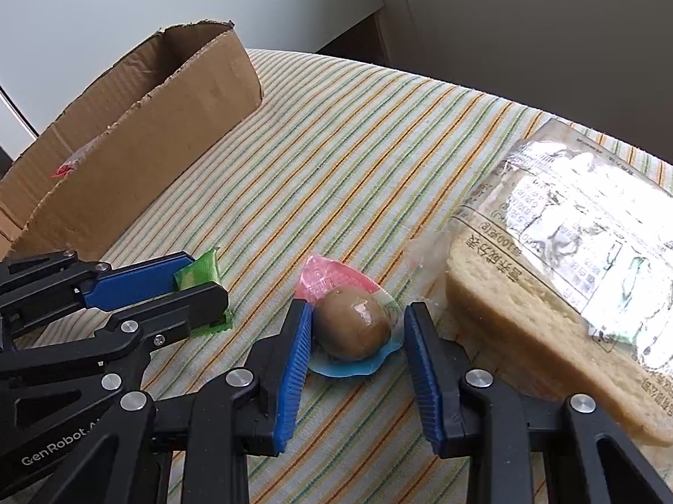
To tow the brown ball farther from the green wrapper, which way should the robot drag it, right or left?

right

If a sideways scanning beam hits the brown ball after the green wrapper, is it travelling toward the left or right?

right

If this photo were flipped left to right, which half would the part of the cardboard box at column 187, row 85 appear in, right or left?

right

